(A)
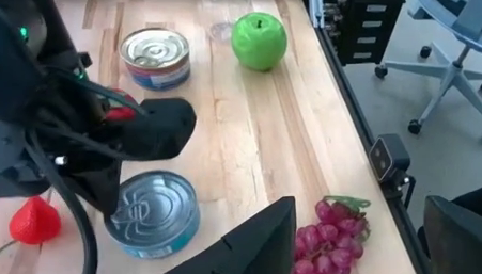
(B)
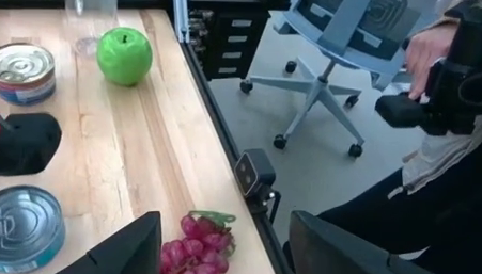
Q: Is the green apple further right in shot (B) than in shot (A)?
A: no
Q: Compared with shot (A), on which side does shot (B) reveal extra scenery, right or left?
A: right
